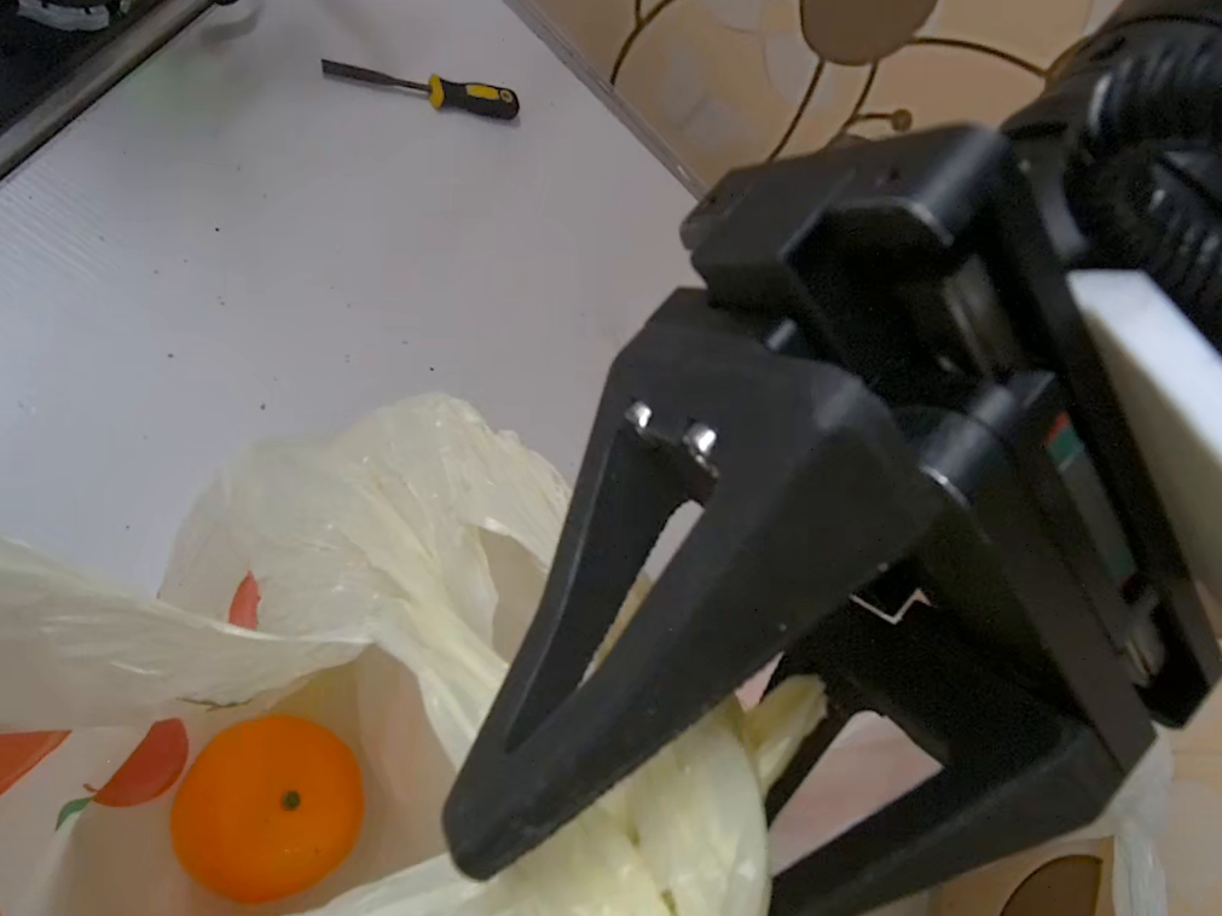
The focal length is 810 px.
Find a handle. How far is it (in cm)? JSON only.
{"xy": [469, 97], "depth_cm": 54.8}
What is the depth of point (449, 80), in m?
0.544
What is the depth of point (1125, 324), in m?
0.095
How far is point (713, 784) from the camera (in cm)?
12.8
